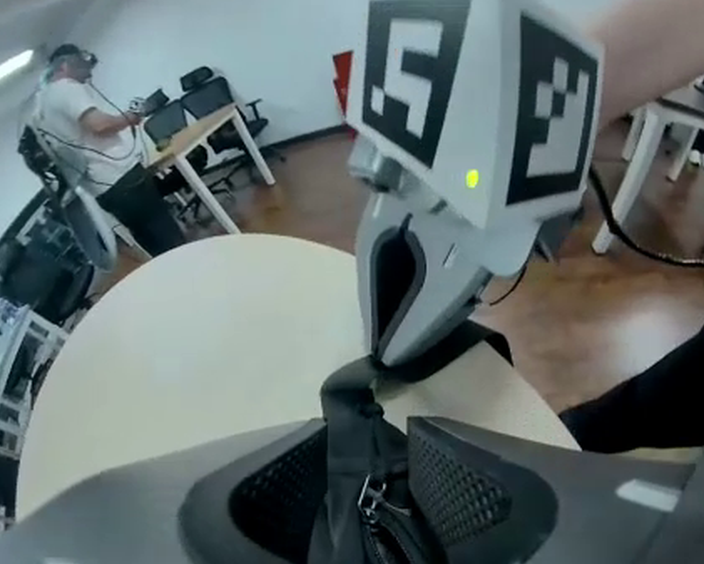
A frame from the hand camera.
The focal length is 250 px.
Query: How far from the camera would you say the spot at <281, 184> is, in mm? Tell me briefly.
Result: Estimated at 2138mm.
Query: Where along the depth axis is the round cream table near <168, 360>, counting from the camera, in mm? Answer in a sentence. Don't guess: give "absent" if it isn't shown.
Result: The camera is 259mm from the round cream table near <168, 360>.
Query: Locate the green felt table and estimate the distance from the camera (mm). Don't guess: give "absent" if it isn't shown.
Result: absent
